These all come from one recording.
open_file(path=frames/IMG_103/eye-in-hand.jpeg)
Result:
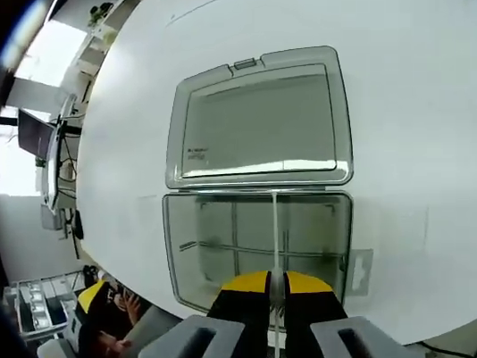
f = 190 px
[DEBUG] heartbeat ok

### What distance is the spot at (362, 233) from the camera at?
13.2 centimeters

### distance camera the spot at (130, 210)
28.1 centimeters

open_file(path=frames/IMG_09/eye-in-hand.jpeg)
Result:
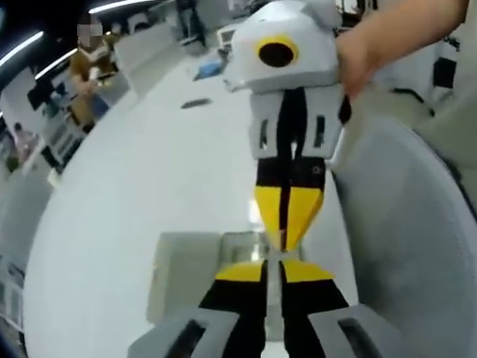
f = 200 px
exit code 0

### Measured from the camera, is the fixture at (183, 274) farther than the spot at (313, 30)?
yes

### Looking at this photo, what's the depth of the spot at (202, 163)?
48.2 centimeters

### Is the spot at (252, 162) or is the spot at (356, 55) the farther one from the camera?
the spot at (252, 162)

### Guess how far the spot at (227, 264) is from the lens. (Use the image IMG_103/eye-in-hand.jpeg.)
19.0 centimeters

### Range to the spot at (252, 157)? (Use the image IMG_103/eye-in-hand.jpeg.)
16.6 centimeters

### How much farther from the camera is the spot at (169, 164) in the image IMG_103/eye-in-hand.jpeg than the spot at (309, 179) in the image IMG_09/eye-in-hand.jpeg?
5.1 centimeters

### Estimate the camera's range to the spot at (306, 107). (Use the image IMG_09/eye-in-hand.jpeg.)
15.8 centimeters

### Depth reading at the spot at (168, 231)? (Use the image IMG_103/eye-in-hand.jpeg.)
17.3 centimeters

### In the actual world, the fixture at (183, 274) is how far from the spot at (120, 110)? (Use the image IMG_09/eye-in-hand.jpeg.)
106.4 centimeters

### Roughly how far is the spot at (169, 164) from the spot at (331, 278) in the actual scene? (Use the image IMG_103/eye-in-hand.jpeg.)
19.1 centimeters

